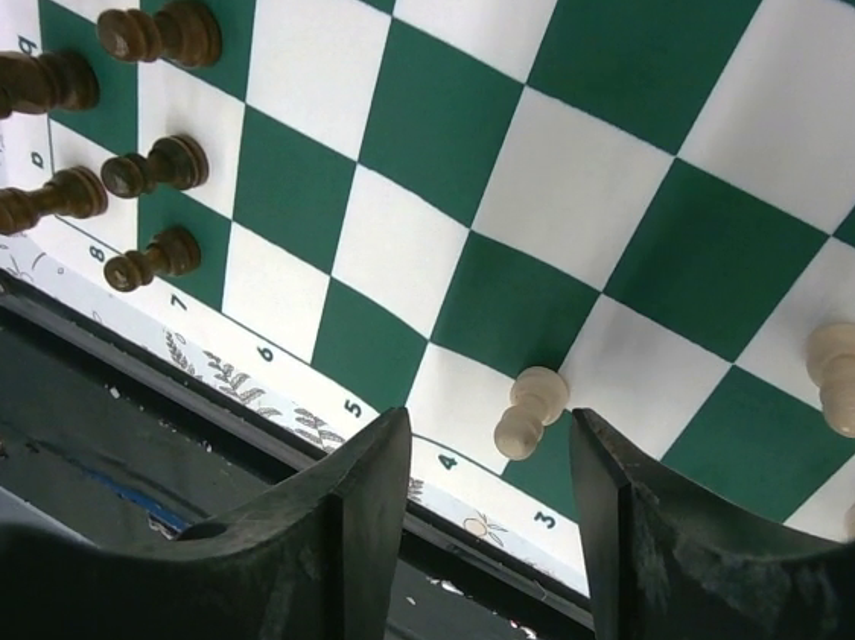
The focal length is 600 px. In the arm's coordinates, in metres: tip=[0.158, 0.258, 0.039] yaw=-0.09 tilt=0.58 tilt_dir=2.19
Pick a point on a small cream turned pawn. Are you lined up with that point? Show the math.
Small cream turned pawn: pixel (539, 394)
Going straight down, the gripper lands at: (498, 408)
Gap right in the picture ~ 0.008 m
Gap up in the picture ~ 0.001 m
Picture right, in the arm's axes = (cos(yaw), sin(yaw)) = (cos(-0.09), sin(-0.09)) = (0.996, -0.090)
Picture up, in the arm's axes = (-sin(yaw), cos(yaw)) = (0.090, 0.996)
Move = gap right * picture right + gap up * picture up = 0.008 * (0.996, -0.090) + 0.001 * (0.090, 0.996) = (0.008, 0.000) m
Target = tip + move = (0.158, 0.258) + (0.008, 0.000) = (0.166, 0.258) m
Length of the move = sqrt(0.008**2 + 0.000**2) = 0.008 m
Lined up (within 0.02 m)? 0.008 < 0.02, so yes
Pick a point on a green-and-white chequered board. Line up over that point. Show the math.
Green-and-white chequered board: pixel (619, 181)
Going straight down, the gripper lands at: (498, 408)
Gap right in the picture ~ 0.024 m
Gap up in the picture ~ 0.056 m
Picture right, in the arm's axes = (cos(yaw), sin(yaw)) = (cos(-0.09), sin(-0.09)) = (0.996, -0.090)
Picture up, in the arm's axes = (-sin(yaw), cos(yaw)) = (0.090, 0.996)
Move = gap right * picture right + gap up * picture up = 0.024 * (0.996, -0.090) + 0.056 * (0.090, 0.996) = (0.029, 0.054) m
Target = tip + move = (0.158, 0.258) + (0.029, 0.054) = (0.187, 0.312) m
Length of the move = sqrt(0.029**2 + 0.054**2) = 0.061 m
Lined up before the move (within 0.02 m)? 0.061 >= 0.02, so no
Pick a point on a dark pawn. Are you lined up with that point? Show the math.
Dark pawn: pixel (180, 35)
Going straight down, the gripper lands at: (498, 408)
Gap right in the picture ~ -0.085 m
Gap up in the picture ~ 0.090 m
Picture right, in the arm's axes = (cos(yaw), sin(yaw)) = (cos(-0.09), sin(-0.09)) = (0.996, -0.090)
Picture up, in the arm's axes = (-sin(yaw), cos(yaw)) = (0.090, 0.996)
Move = gap right * picture right + gap up * picture up = -0.085 * (0.996, -0.090) + 0.090 * (0.090, 0.996) = (-0.077, 0.097) m
Target = tip + move = (0.158, 0.258) + (-0.077, 0.097) = (0.081, 0.355) m
Length of the move = sqrt((-0.077)**2 + 0.097**2) = 0.124 m
Lined up (within 0.02 m)? 0.124 >= 0.02, so no
